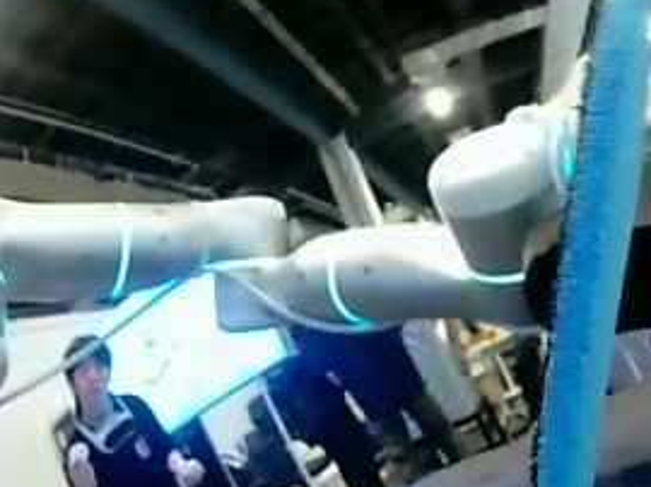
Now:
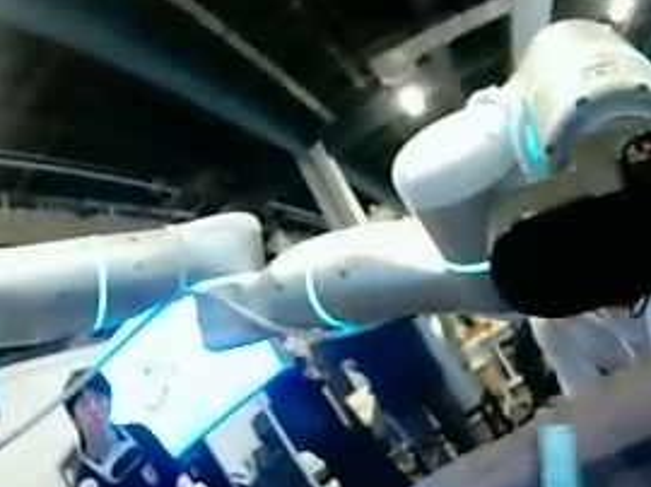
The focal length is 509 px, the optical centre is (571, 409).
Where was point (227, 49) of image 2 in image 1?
[262, 30]
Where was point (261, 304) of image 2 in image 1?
[280, 291]
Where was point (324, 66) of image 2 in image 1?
[355, 58]
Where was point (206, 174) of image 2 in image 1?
[226, 153]
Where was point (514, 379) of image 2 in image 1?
[513, 390]
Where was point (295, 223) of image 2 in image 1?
[310, 212]
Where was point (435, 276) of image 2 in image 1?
[458, 282]
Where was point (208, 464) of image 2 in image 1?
[201, 443]
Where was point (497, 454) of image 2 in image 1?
[495, 463]
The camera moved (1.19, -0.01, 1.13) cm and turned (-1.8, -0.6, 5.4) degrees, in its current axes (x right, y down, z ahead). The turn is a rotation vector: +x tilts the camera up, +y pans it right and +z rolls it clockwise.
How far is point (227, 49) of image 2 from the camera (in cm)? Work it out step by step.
Match in image 1: (262, 30)
Lens distortion: too large to triangulate
Depth ≈ 318.7 cm
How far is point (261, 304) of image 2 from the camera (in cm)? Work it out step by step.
Match in image 1: (280, 291)
Lens distortion: too large to triangulate
Depth ≈ 46.7 cm
